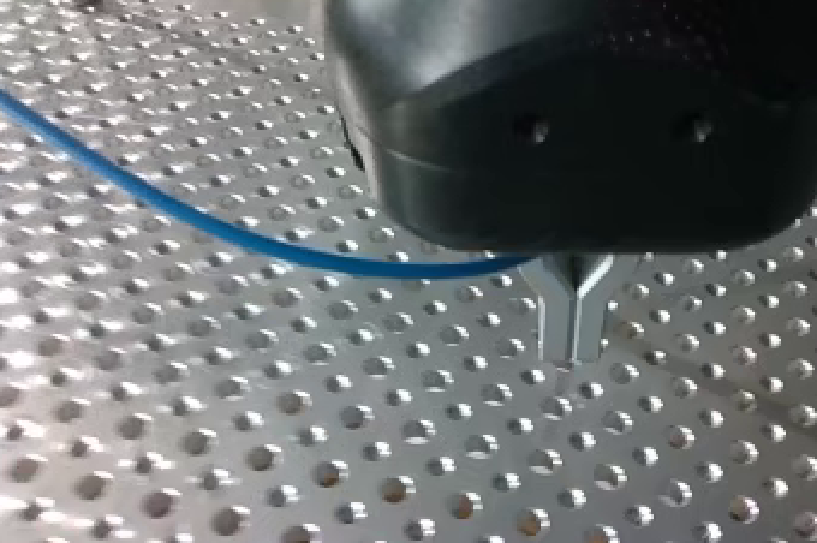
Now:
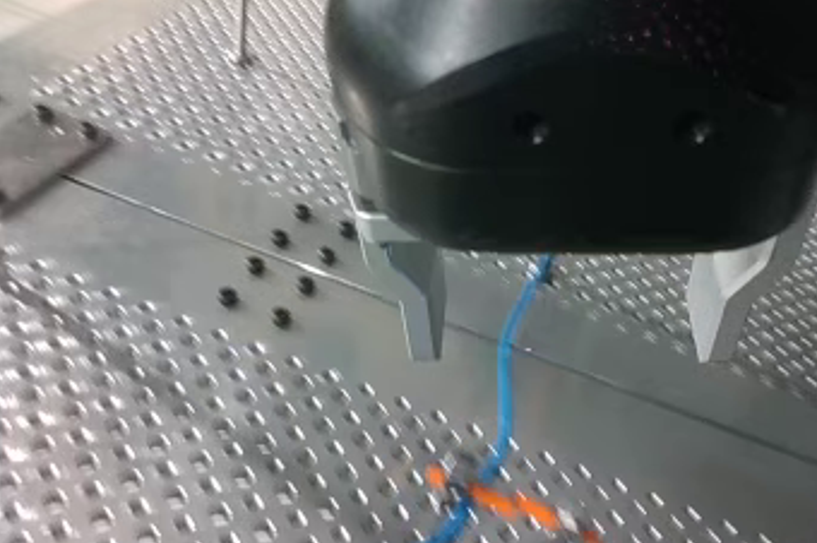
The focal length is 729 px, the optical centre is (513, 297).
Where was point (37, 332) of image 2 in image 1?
[155, 45]
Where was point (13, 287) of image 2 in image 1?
[123, 14]
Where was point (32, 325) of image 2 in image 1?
[149, 40]
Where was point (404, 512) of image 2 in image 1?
hidden
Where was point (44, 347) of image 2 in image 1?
[165, 55]
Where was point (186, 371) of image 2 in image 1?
[305, 64]
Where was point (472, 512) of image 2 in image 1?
hidden
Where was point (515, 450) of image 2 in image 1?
hidden
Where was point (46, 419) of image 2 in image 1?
[183, 105]
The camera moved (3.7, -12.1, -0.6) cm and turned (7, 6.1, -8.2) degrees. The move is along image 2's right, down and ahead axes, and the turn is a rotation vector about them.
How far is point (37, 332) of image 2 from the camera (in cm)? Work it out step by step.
Same point in image 1: (155, 45)
Lens distortion: small
Corrected for the turn = (155, 45) rotated by (-7, -6.1, 8.2) degrees = (105, 76)
Parallax in y = 76 - 332 = -256 px
Pixels from centre = 76 - 297 = -221 px
Depth = (focal length * move down - pixels from centre * move ahead) / parallax = (729 * (-12.1) - (-221) * (-0.6)) / (-256) = (-8820.9 - 132.6) / (-256) = -8953.5 / (-256) = 35.0 cm
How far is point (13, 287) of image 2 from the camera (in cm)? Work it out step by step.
Same point in image 1: (123, 14)
Lens distortion: small
Corrected for the turn = (123, 14) rotated by (-7, -6.1, 8.2) degrees = (78, 40)
Parallax in y = 40 - 287 = -247 px
Pixels from centre = 40 - 297 = -257 px
Depth = (focal length * move down - pixels from centre * move ahead) / parallax = (729 * (-12.1) - (-257) * (-0.6)) / (-247) = (-8820.9 - 154.2) / (-247) = -8975.1 / (-247) = 36.3 cm
